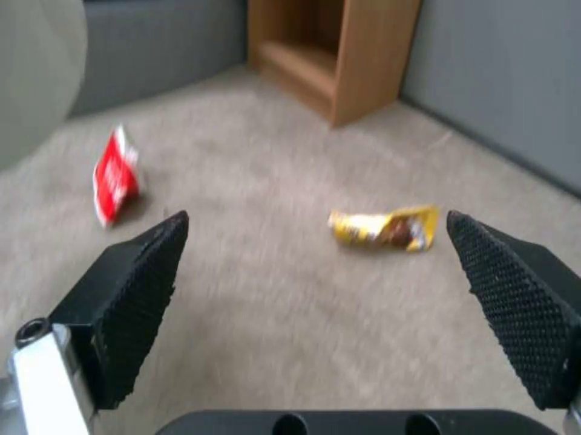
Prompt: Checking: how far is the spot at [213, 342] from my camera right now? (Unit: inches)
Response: 15.4 in

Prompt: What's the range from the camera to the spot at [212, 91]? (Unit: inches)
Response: 34.6 in

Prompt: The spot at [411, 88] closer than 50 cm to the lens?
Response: No

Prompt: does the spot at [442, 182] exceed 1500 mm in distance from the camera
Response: No

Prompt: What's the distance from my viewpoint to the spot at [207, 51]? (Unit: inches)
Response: 35.5 in

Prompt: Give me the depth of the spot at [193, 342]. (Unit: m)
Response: 0.390 m

